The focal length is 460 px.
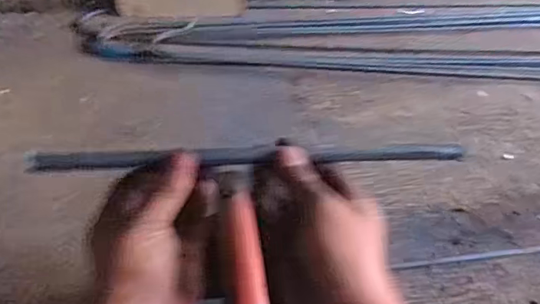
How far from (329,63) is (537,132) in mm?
931

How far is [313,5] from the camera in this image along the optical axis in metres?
2.17

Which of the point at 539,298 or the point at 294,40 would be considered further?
the point at 294,40

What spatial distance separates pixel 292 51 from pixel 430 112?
33.82 inches

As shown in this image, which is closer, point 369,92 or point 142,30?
point 369,92

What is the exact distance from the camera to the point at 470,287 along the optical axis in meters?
0.92

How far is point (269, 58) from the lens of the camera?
2.01 metres

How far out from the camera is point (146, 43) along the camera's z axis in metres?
1.89

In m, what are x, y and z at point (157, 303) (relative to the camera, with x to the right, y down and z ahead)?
(-0.066, 0.089, 0.267)

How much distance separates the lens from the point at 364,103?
139.1 cm

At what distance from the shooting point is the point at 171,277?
0.28 meters

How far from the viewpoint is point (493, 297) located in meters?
0.90

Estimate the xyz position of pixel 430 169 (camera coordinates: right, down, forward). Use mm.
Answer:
(411, 46, 1167)

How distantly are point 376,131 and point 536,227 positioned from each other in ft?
1.55

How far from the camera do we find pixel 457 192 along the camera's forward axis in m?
1.15

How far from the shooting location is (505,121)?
4.465 ft

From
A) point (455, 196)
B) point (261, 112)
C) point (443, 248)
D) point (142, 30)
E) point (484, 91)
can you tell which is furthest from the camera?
point (261, 112)

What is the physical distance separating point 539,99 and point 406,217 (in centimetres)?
73.9

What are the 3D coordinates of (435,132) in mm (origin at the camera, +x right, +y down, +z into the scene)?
(452, -52, 1248)

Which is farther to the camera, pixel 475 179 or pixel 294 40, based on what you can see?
pixel 294 40

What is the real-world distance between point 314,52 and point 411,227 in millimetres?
1139

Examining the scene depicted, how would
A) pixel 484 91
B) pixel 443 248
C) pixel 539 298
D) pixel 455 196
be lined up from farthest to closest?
pixel 484 91, pixel 455 196, pixel 443 248, pixel 539 298

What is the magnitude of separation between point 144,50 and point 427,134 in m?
1.21
